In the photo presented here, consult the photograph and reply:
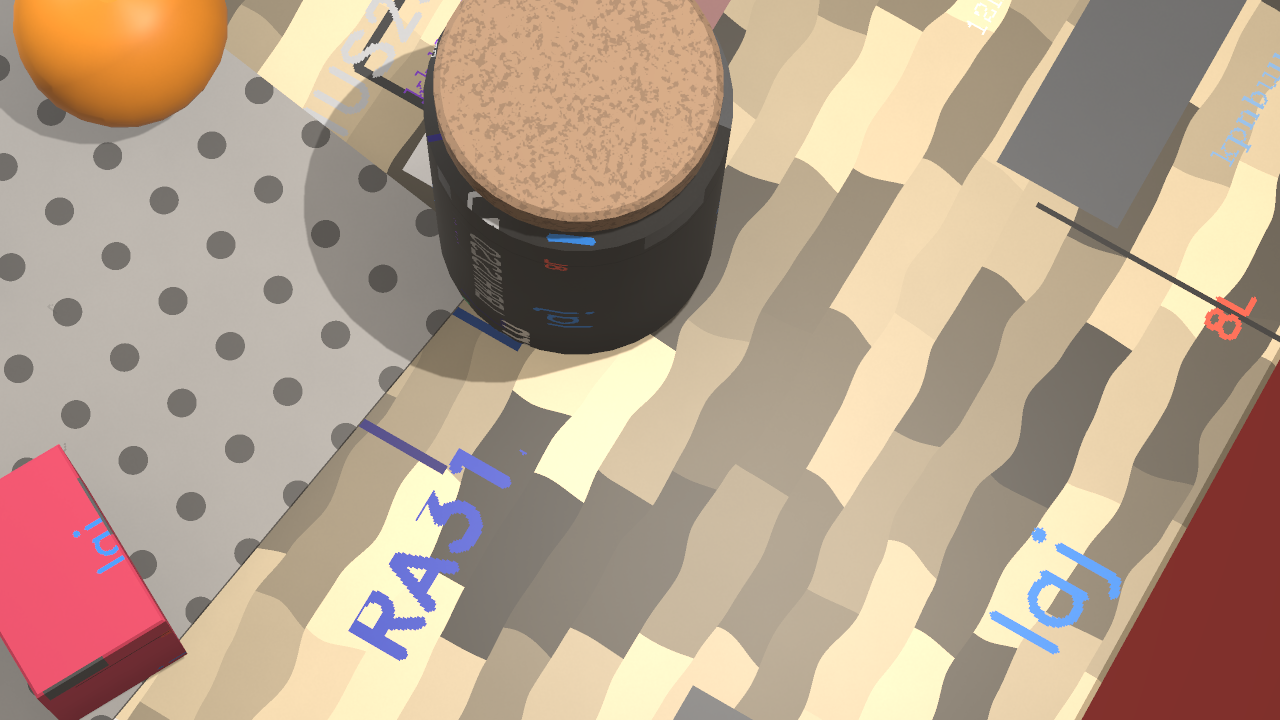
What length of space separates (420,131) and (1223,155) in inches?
10.29

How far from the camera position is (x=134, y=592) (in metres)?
1.029

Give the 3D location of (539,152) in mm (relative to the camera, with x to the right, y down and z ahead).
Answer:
(-28, -58, 975)

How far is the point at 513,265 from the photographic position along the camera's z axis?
1020mm

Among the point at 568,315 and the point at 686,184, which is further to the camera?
the point at 568,315

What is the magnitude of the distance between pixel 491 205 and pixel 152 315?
0.173 metres

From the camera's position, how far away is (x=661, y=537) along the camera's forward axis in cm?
110.4

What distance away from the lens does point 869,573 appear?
1.103 metres

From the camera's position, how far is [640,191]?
97.3 cm

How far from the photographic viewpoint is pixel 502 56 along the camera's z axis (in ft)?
3.220

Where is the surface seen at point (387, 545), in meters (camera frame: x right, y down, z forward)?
(-0.080, 0.058, 1.102)

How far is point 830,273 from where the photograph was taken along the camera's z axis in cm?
112.6

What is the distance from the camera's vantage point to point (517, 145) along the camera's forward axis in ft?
3.200

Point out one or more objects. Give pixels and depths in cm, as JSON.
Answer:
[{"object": "jar", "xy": [577, 163], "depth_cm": 97.5}]

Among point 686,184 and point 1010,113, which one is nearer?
point 686,184

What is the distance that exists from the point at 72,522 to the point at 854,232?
271mm

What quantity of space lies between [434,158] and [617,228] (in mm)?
57

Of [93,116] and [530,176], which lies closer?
[530,176]
